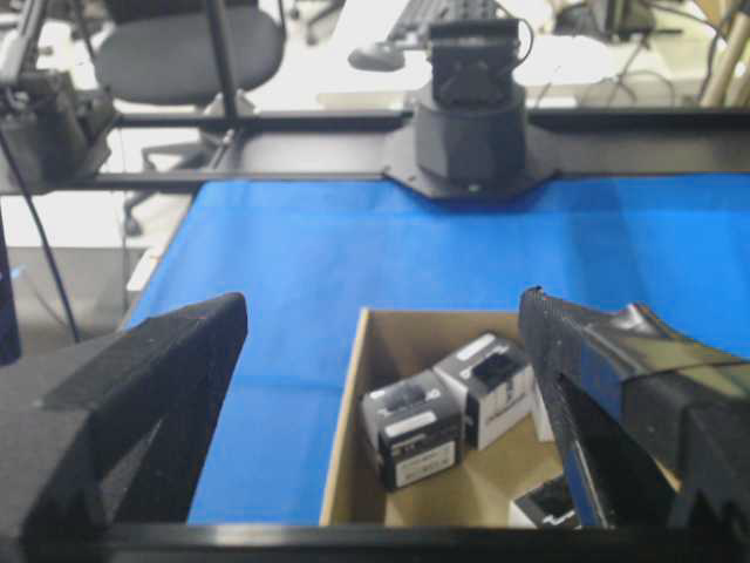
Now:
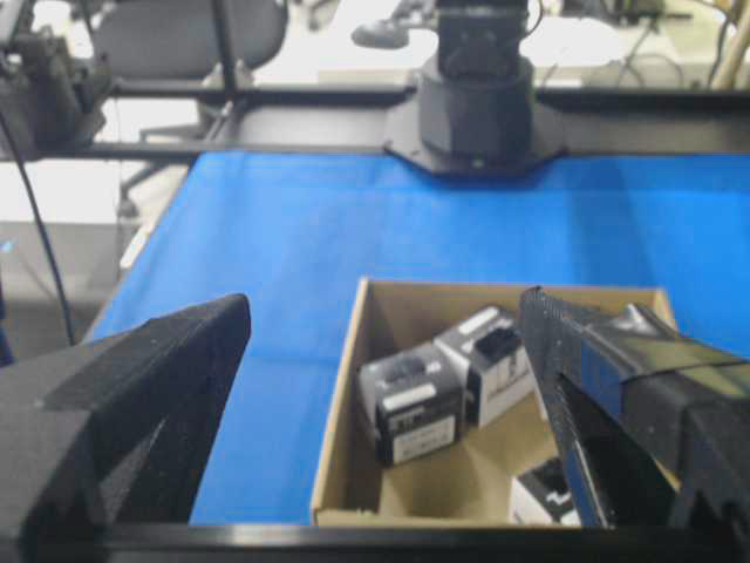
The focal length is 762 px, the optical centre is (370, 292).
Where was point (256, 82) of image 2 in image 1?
[256, 110]
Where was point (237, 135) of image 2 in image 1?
[238, 163]
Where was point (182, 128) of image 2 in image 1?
[183, 146]
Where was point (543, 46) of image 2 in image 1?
[535, 64]
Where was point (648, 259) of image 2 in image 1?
[641, 280]
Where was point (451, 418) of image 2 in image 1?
[451, 442]
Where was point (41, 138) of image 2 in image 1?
[49, 171]
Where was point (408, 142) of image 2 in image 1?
[405, 167]
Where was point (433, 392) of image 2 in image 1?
[433, 418]
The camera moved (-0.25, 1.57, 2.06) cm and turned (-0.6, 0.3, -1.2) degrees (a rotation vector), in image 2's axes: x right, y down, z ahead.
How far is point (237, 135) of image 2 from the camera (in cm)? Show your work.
Same point in image 1: (238, 163)
Lens distortion: small
With the camera's turn undone = (238, 163) rotated by (0.6, -0.3, 1.2) degrees = (236, 152)
Parallax in y = 152 - 135 = 17 px
Pixels from centre = 152 - 292 = -140 px
Depth = (focal length × move down - pixels from centre × move ahead) / parallax = (762 × 1.57 - (-140) × 2.06) / 17 = (1196.34 - (-288.4)) / 17 = 1484.74 / 17 = 87.3 cm
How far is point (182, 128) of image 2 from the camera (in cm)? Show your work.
Same point in image 1: (183, 146)
Lens distortion: small
With the camera's turn undone = (183, 146) rotated by (0.6, -0.3, 1.2) degrees = (182, 134)
Parallax in y = 134 - 128 = 6 px, too small to triangulate
Estimated depth ≈ 208.4 cm
